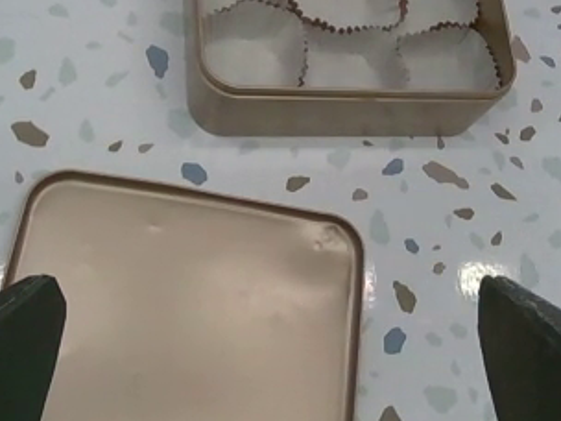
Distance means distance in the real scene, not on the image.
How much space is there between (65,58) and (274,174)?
0.137 meters

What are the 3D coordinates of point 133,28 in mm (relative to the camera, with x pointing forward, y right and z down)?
(427, -88, -109)

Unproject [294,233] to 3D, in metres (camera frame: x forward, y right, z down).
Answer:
(0.408, 0.008, 0.013)

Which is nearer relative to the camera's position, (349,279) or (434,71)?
(349,279)

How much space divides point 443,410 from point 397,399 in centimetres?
2.7

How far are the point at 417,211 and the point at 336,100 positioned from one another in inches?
3.60

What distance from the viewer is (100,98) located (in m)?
0.410

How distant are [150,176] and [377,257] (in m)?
0.137

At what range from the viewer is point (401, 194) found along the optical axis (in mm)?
430

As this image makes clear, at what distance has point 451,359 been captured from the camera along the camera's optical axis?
1.337 feet

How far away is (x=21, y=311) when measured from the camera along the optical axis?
0.419ft

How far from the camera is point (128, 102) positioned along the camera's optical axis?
0.413m

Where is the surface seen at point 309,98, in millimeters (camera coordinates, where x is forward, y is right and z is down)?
(378, 15, -59)

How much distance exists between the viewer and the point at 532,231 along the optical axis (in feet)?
1.446

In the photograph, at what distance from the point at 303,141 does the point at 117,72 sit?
0.379 ft

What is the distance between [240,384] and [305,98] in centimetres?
15.3

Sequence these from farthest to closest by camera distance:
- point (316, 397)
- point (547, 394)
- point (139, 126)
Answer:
point (139, 126) > point (316, 397) > point (547, 394)

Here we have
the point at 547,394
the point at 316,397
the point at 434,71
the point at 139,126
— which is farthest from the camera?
the point at 434,71

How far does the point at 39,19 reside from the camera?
417 millimetres

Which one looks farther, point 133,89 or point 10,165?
point 133,89

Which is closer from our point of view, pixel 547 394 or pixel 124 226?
pixel 547 394

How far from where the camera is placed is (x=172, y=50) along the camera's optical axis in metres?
0.428

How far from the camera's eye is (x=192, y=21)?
38.6 centimetres
